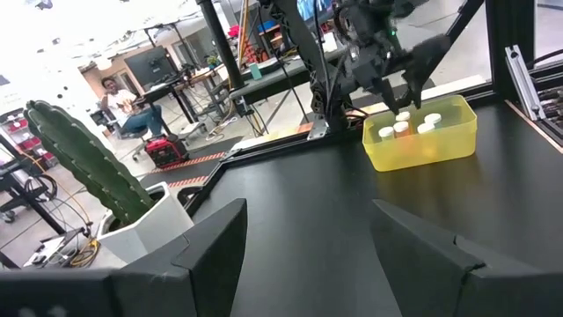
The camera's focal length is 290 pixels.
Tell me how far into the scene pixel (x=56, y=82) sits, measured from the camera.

13.4 feet

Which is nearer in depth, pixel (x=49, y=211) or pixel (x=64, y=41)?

pixel (x=49, y=211)

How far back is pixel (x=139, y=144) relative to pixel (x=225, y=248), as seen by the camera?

14.4 feet

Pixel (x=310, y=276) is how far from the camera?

1.3 feet

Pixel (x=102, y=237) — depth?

1.5 feet

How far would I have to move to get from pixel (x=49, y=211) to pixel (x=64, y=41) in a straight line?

8.1 feet

